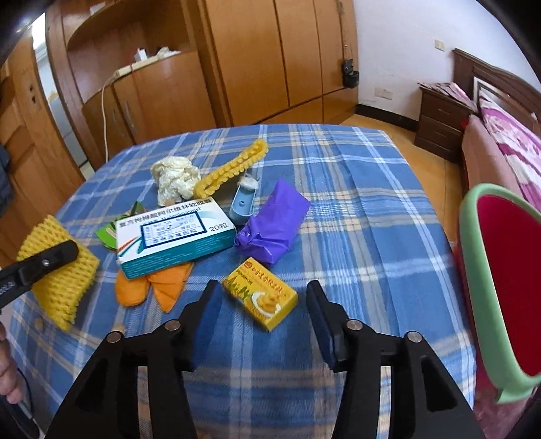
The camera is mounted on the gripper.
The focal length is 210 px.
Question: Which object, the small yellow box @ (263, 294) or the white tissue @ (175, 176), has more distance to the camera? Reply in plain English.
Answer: That's the white tissue.

